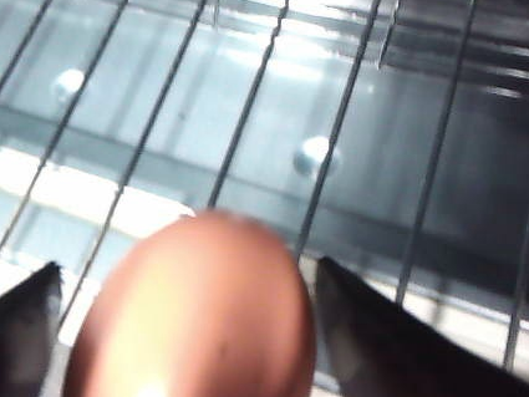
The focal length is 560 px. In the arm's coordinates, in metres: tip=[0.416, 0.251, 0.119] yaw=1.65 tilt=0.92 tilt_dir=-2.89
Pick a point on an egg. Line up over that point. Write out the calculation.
Egg: at (192, 336)
Spot straight below the gripper: (192, 277)
Error right in the image: about 0.004 m
Error up in the image: about -0.016 m
Image right, in the arm's axes = (cos(yaw), sin(yaw)) = (cos(1.65), sin(1.65)) = (-0.079, 0.997)
Image up, in the arm's axes = (-sin(yaw), cos(yaw)) = (-0.997, -0.079)
Move = error right * image right + error up * image up = 0.004 * (-0.079, 0.997) + (-0.016) * (-0.997, -0.079) = (0.016, 0.005) m
New position = tip + move = (0.416, 0.251) + (0.016, 0.005) = (0.432, 0.256) m
Distance to move = sqrt(0.016^2 + 0.005^2) = 0.017 m
Already lined up (within 0.02 m)? 0.017 < 0.02, so yes
